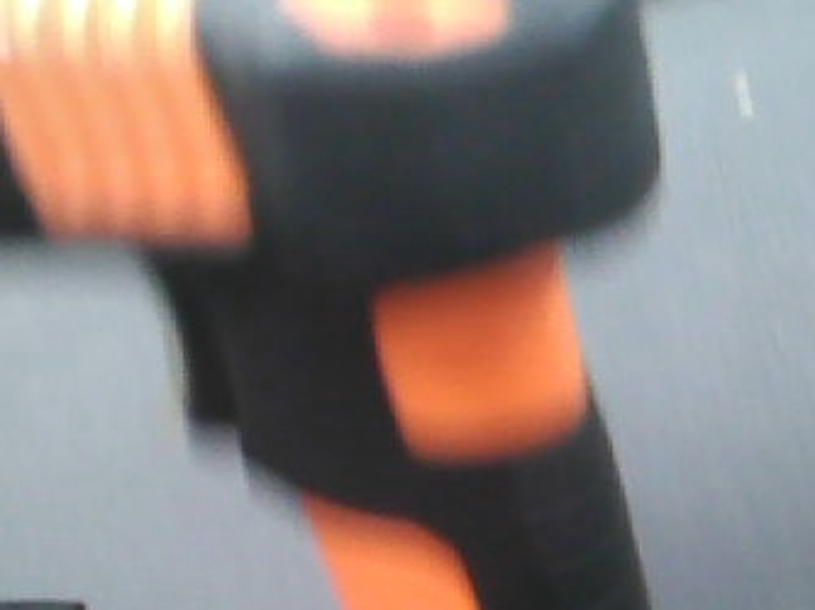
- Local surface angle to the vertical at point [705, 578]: 90 degrees
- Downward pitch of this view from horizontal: 25 degrees
